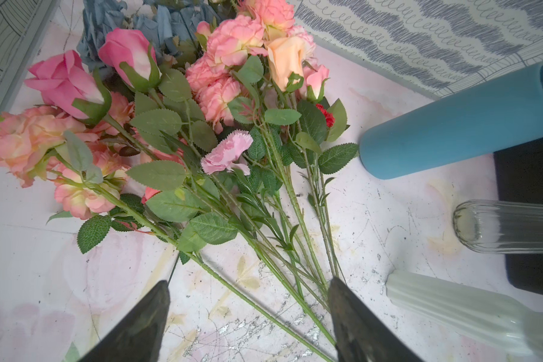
### After trading the spots of the pale pink bloom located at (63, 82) and the matte teal cylindrical vase, which way would the matte teal cylindrical vase have moved in the picture, left or right?
1. left 2. right
1.

### To reach the pale pink bloom from the image centre, should the gripper move away from or towards the image's left edge?
1. away from 2. towards
2.

### If the gripper needs to reach the matte teal cylindrical vase, does it go right or left from the camera's viewpoint?
1. left 2. right
2.

